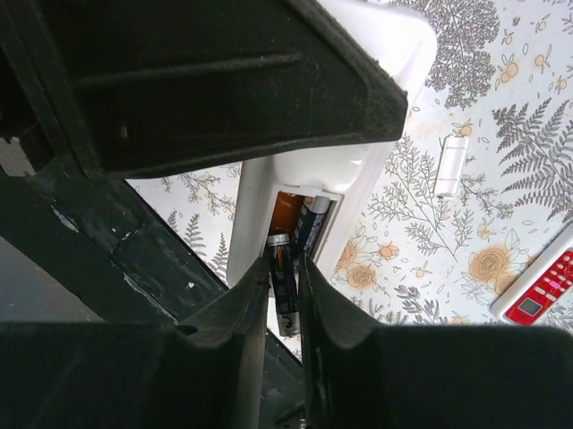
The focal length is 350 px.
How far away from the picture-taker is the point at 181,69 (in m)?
0.078

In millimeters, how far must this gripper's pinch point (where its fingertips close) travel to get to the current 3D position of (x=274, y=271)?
5

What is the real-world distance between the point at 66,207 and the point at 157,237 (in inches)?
3.18

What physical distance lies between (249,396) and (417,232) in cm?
29.5

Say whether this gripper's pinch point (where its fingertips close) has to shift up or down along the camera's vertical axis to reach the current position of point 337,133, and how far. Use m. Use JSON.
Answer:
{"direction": "up", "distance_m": 0.042}

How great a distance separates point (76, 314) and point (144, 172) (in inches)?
13.31

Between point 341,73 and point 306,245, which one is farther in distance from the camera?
point 306,245

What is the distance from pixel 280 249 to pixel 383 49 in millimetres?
84

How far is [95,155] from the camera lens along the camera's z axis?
7.9 cm

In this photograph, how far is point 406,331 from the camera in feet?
0.113

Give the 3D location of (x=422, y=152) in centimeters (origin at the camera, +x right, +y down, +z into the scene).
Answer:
(12.3, -6.0, 31.8)

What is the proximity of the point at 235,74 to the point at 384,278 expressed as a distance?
1.066 ft

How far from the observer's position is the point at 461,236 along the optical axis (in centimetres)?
35.9

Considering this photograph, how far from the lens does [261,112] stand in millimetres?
90

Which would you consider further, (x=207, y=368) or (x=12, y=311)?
(x=12, y=311)

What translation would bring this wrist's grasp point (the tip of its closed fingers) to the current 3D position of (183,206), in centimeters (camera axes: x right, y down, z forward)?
(-9.2, -3.0, 16.8)

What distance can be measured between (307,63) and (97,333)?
2.87 inches

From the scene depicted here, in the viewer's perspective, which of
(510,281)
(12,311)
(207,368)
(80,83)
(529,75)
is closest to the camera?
(207,368)

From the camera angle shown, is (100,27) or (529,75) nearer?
(100,27)

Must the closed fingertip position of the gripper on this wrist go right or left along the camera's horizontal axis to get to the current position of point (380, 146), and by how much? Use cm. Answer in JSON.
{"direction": "right", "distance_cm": 3.2}

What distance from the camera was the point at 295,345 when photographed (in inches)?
15.53

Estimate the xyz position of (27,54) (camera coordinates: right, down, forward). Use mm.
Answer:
(-49, -31, 65)

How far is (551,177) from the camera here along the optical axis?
341mm

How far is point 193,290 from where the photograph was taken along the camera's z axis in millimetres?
357

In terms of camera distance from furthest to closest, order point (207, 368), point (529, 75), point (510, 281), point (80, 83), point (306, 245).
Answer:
point (510, 281) → point (529, 75) → point (306, 245) → point (80, 83) → point (207, 368)

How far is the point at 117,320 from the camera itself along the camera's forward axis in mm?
360

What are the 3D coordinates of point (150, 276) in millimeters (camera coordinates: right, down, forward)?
(-134, 57, 345)
